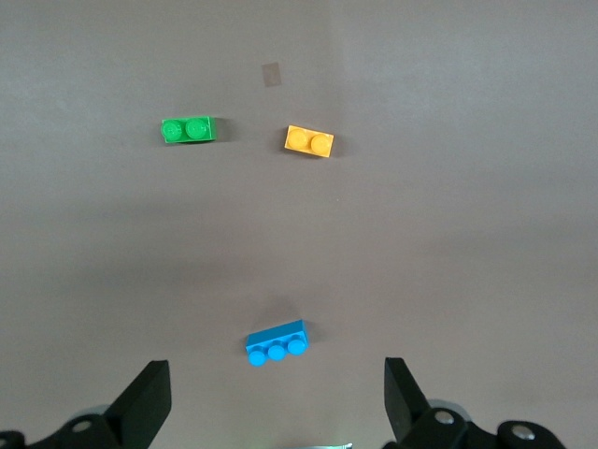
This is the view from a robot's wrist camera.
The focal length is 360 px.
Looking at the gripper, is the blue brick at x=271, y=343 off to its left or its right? Left, no doubt.
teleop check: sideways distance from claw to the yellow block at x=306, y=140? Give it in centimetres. Estimate: 1.5cm to the right.
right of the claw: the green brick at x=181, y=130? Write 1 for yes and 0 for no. 0
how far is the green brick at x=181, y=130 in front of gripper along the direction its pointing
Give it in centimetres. The green brick at x=181, y=130 is 32.4cm ahead.
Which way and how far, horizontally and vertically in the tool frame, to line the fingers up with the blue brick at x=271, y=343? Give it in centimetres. You'd move 3.8cm to the left and 15.4cm down.
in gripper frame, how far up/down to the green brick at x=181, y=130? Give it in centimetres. It's 16.3cm up.
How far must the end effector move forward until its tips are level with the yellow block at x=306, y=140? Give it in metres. 0.337m ahead.
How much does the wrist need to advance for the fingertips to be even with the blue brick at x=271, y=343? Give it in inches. 15.5in or so.
